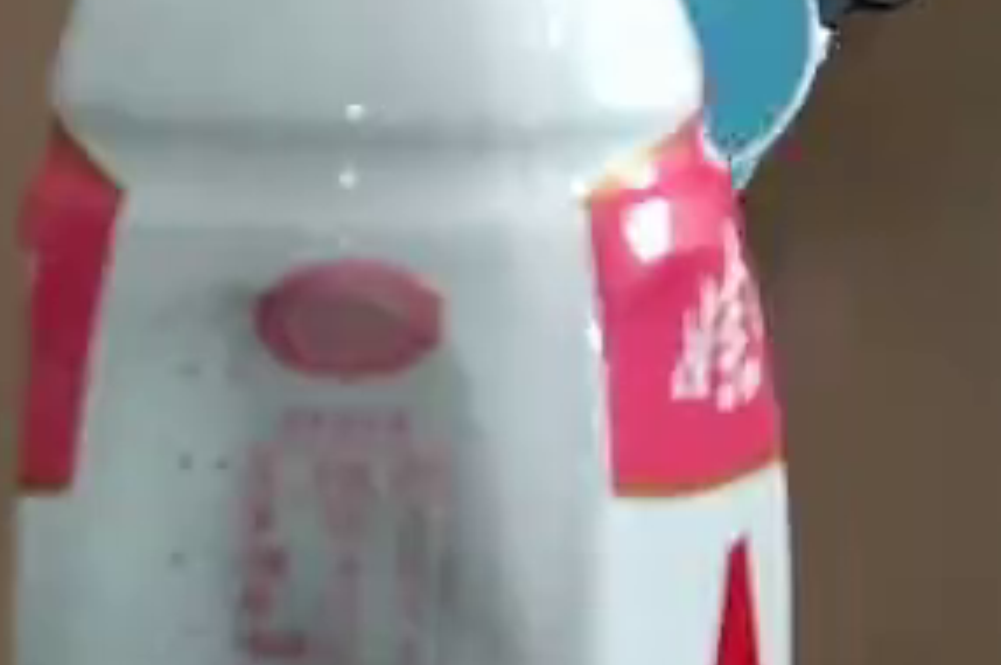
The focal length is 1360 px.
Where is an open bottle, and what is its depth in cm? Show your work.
Position in the image: (351, 253)
Endpoints: (29, 253), (743, 253)
Apparent size = 743 - 29 = 714 px
Actual size ≈ 4.8 cm
Distance = focal length · actual size / apparent size = 1360 · 4.8 / 714 = 9.1 cm
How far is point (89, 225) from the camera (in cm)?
8.7
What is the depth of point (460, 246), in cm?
8.4
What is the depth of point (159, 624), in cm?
8.6
